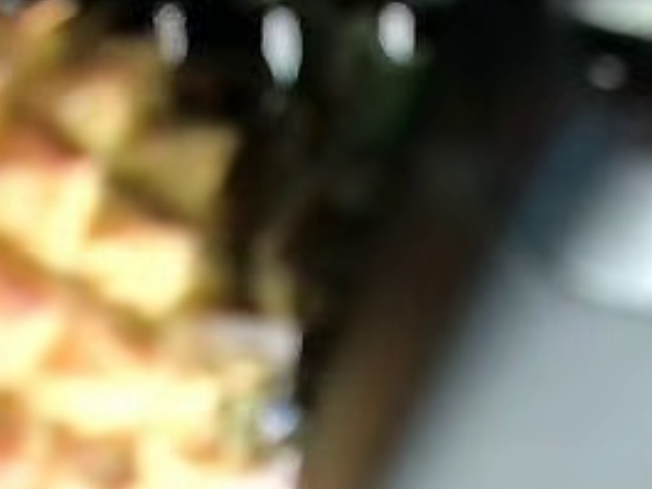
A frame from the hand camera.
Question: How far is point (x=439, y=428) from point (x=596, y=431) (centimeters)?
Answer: My estimate is 1.4cm.

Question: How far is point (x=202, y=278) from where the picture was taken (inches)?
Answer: Point (x=202, y=278) sits about 3.6in away.

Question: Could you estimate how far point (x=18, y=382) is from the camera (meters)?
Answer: The camera is 0.088m from point (x=18, y=382).

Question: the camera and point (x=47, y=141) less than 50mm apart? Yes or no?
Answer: No.

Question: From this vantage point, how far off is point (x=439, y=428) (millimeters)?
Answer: It's about 70mm away.

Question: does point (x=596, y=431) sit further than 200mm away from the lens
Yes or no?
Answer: No.

